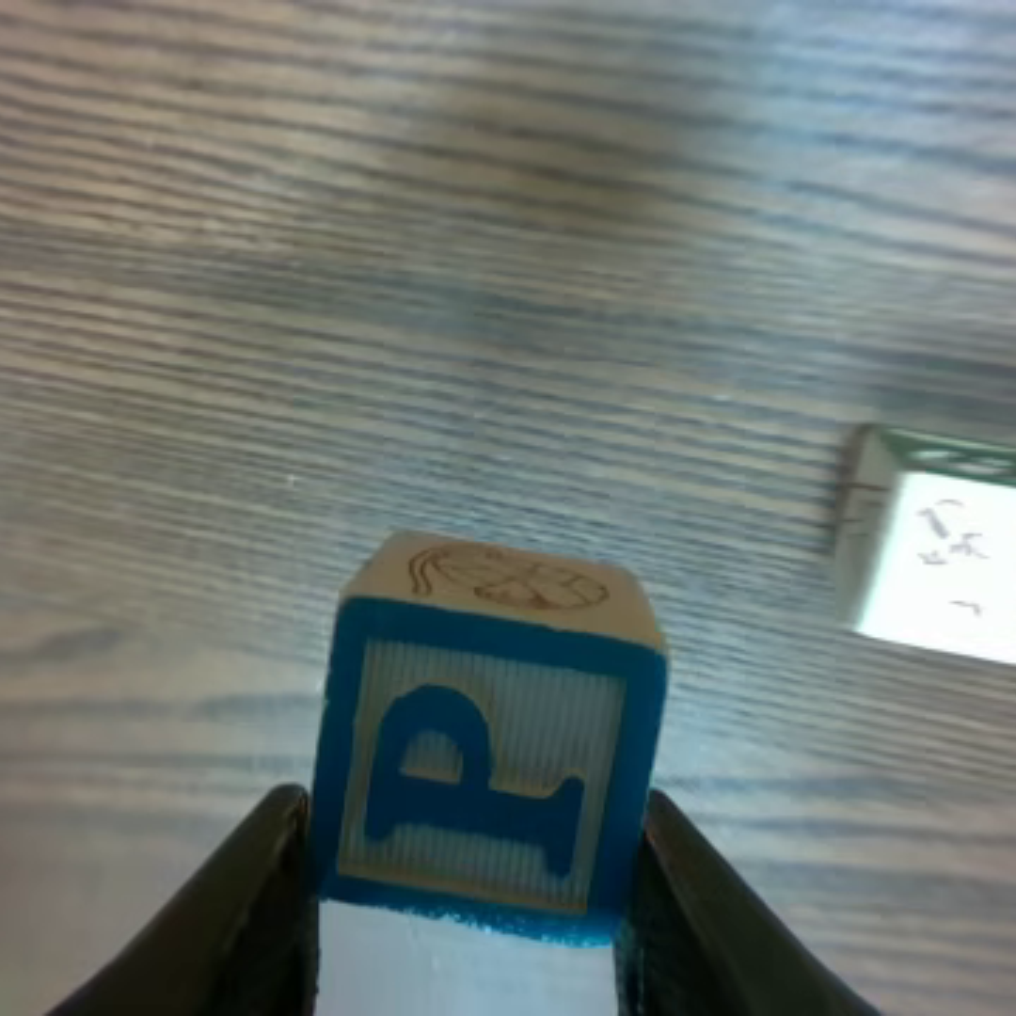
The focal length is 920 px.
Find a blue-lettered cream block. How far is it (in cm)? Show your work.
Position in the image: (495, 690)
Opposite edges: (324, 708), (650, 764)
Span in the image = √((650 - 324)² + (764 - 708)²) = 331 px
Real span ≈ 2.9 cm
Distance = focal length · real span / span in the image = 920 · 2.9 / 331 = 8.1 cm
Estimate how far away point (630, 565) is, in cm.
19.1
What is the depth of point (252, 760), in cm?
22.5
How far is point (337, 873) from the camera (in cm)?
8.2
